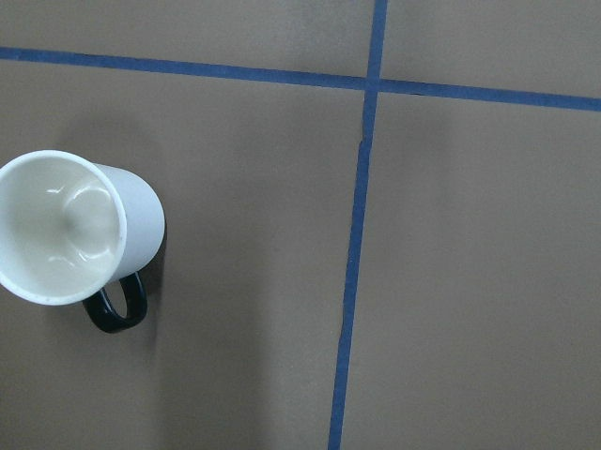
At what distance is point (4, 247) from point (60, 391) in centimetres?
14.6

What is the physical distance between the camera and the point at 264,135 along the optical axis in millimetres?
347

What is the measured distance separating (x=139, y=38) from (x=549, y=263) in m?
0.373

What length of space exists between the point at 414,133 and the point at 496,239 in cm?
10.7

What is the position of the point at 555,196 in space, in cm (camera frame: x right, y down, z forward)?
(20.1, -2.2, 34.3)

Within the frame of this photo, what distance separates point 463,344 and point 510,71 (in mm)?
220

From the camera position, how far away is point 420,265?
349 millimetres

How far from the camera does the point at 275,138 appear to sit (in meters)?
0.347

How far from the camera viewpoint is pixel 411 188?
13.62 inches

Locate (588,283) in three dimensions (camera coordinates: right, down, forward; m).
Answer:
(0.229, 0.048, 0.346)

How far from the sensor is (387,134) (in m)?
0.344

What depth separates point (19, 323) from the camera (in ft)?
1.185

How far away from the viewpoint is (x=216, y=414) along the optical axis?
1.178ft

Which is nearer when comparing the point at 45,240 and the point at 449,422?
the point at 45,240

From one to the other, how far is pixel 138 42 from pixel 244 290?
21.6 centimetres

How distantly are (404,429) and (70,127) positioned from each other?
0.367 metres

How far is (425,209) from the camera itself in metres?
0.346

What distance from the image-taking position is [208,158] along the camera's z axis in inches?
13.76

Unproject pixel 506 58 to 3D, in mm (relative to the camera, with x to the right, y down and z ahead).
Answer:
(160, -129, 339)
